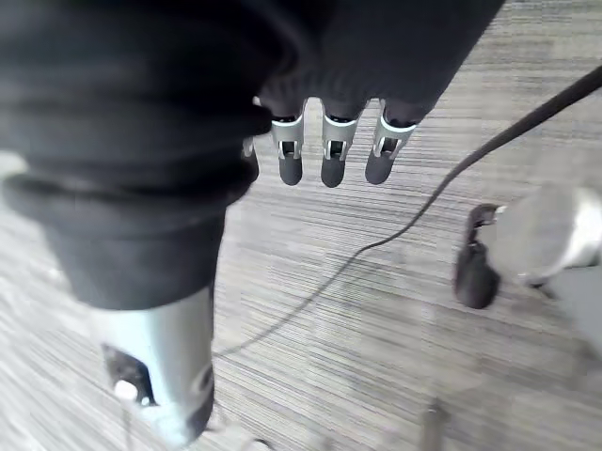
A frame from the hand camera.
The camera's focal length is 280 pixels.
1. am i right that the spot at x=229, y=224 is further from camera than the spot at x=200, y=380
Yep.
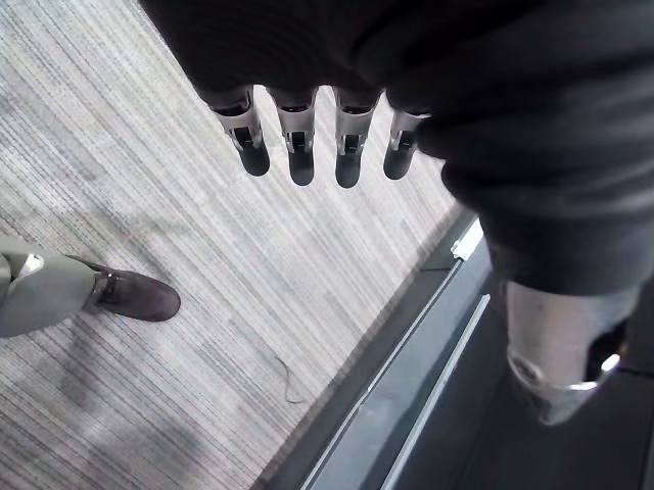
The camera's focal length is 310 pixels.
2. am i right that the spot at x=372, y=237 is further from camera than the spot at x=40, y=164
Yep.
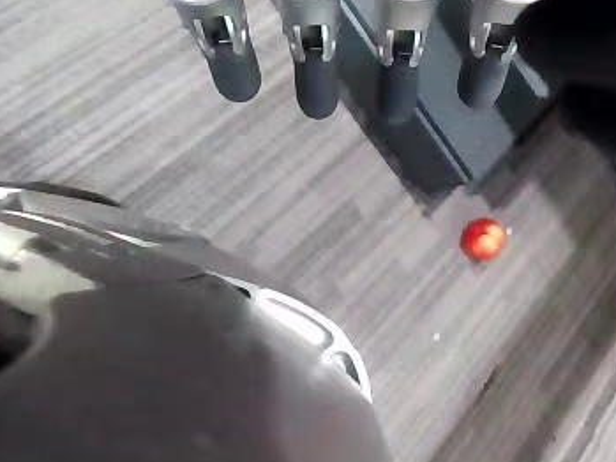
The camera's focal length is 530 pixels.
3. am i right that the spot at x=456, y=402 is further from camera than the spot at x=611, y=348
Nope.
